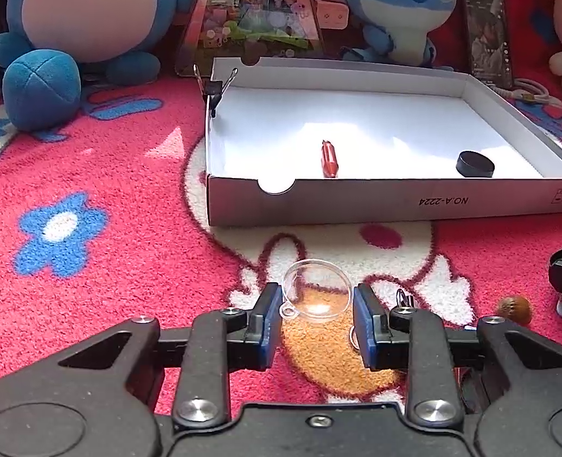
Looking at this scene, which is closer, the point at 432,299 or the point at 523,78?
the point at 432,299

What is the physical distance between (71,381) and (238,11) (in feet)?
1.446

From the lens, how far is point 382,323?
4.23 inches

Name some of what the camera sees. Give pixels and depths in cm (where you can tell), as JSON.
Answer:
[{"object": "black round cap", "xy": [476, 164], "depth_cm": 30.2}, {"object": "red pen cap", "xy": [329, 158], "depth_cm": 28.5}, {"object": "clear plastic dome", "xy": [317, 296]}, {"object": "white cardboard box lid", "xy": [393, 195], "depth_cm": 23.7}]

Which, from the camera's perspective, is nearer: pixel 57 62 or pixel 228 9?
pixel 57 62

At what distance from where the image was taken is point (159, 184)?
0.267 meters

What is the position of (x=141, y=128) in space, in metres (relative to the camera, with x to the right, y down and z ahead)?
(-0.119, -0.082, 0.322)

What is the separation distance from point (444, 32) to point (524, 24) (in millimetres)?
167

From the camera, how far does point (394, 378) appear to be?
16.9 cm

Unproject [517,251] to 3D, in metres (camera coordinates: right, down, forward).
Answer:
(0.159, 0.018, 0.241)

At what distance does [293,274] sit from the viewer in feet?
0.699

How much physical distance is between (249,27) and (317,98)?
0.411 feet

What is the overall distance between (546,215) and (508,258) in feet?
0.256

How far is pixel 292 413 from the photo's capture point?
0.207ft

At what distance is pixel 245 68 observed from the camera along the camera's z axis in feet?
1.291

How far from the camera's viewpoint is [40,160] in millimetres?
279

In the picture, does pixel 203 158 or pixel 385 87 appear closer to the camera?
pixel 203 158

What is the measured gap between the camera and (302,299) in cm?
20.1
